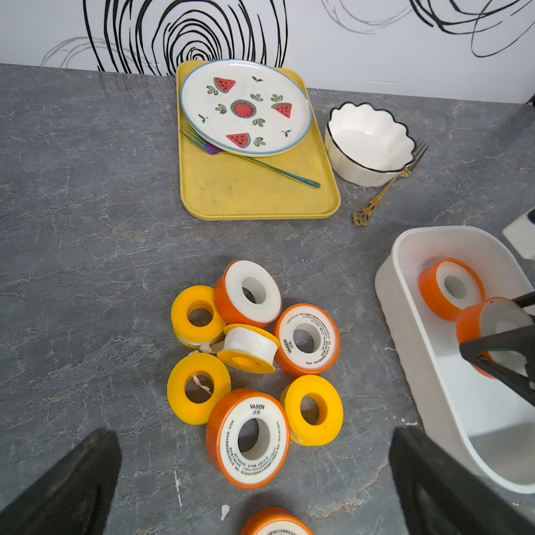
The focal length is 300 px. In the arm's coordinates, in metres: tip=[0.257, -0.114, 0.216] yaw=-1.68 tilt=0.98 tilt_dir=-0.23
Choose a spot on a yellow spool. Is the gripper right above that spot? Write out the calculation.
Yellow spool: at (311, 387)
Spot straight below the gripper: (216, 444)
Error right in the image ≈ 0.092 m
Error up in the image ≈ 0.046 m
Image right, in the arm's axes = (cos(yaw), sin(yaw)) = (cos(-1.68), sin(-1.68)) = (-0.109, -0.994)
Image up, in the arm's axes = (-sin(yaw), cos(yaw)) = (0.994, -0.109)
Move = error right × image right + error up × image up = 0.092 × (-0.109, -0.994) + 0.046 × (0.994, -0.109) = (0.036, -0.096) m
Target = tip + move = (0.257, -0.114) + (0.036, -0.096) = (0.293, -0.210) m
Length of the move = √(0.036² + (-0.096)²) = 0.103 m
Lined up (within 0.02 m)? 0.103 ≥ 0.02, so no
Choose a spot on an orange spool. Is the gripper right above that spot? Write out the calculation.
Orange spool: at (248, 469)
Spot straight below the gripper: (216, 444)
Error right in the image ≈ 0.029 m
Error up in the image ≈ -0.017 m
Image right, in the arm's axes = (cos(yaw), sin(yaw)) = (cos(-1.68), sin(-1.68)) = (-0.109, -0.994)
Image up, in the arm's axes = (-sin(yaw), cos(yaw)) = (0.994, -0.109)
Move = error right × image right + error up × image up = 0.029 × (-0.109, -0.994) + (-0.017) × (0.994, -0.109) = (-0.020, -0.027) m
Target = tip + move = (0.257, -0.114) + (-0.020, -0.027) = (0.237, -0.141) m
Length of the move = √((-0.020)² + (-0.027)²) = 0.034 m
Lined up (within 0.02 m)? 0.034 ≥ 0.02, so no
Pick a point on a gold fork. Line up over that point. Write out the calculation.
Gold fork: at (361, 216)
Spot straight below the gripper: (216, 444)
Error right in the image ≈ 0.196 m
Error up in the image ≈ 0.269 m
Image right, in the arm's axes = (cos(yaw), sin(yaw)) = (cos(-1.68), sin(-1.68)) = (-0.109, -0.994)
Image up, in the arm's axes = (-sin(yaw), cos(yaw)) = (0.994, -0.109)
Move = error right × image right + error up × image up = 0.196 × (-0.109, -0.994) + 0.269 × (0.994, -0.109) = (0.246, -0.224) m
Target = tip + move = (0.257, -0.114) + (0.246, -0.224) = (0.503, -0.338) m
Length of the move = √(0.246² + (-0.224)²) = 0.333 m
Lined up before the move (within 0.02 m)? 0.333 ≥ 0.02, so no
